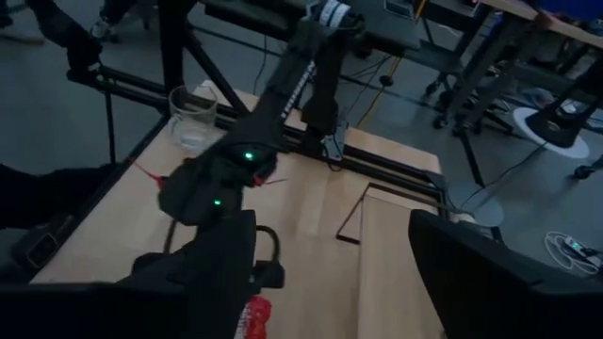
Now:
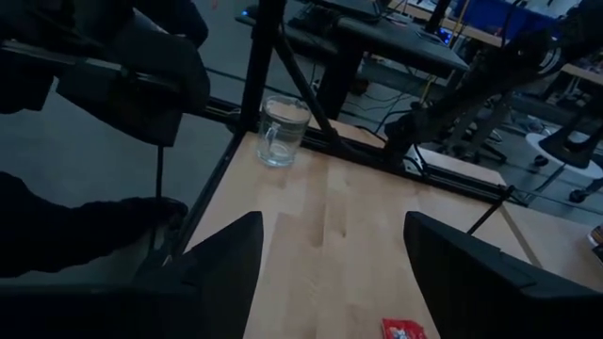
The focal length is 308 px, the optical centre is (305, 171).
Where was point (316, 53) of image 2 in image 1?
[266, 29]
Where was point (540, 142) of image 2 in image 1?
[527, 118]
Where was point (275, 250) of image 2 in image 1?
[161, 228]
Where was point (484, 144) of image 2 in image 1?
[489, 114]
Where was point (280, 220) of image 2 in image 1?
hidden
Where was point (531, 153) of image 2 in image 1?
hidden
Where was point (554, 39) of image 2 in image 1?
moved
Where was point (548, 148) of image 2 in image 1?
[532, 125]
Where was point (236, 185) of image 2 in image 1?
[145, 169]
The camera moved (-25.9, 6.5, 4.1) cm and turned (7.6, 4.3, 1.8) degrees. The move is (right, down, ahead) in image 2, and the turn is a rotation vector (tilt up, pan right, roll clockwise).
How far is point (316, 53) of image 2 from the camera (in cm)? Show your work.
In image 1: (266, 29)
Lens distortion: small
With the camera's turn undone = (266, 29) rotated by (-7.6, -4.3, -1.8) degrees = (241, 76)
Shift in x = 241 − 316 = -75 px
Pixels from centre = 241 − 305 = -64 px
Depth = (focal length × move right − pixels from centre × move ahead) ÷ shift = (308 × (-25.9) − (-64) × 4.1) ÷ (-75) = (-7977.2 − (-262.4)) ÷ (-75) = -7714.8 ÷ (-75) = 102.9 cm
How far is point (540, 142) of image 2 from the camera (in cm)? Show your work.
In image 1: (527, 118)
Lens distortion: small
With the camera's turn undone = (527, 118) rotated by (-7.6, -4.3, -1.8) degrees = (490, 155)
Shift in x = 490 − 540 = -50 px
Pixels from centre = 490 − 305 = 185 px
Depth = (focal length × move right − pixels from centre × move ahead) ÷ shift = (308 × (-25.9) − 185 × 4.1) ÷ (-50) = (-7977.2 − 758.5) ÷ (-50) = -8735.7 ÷ (-50) = 174.7 cm
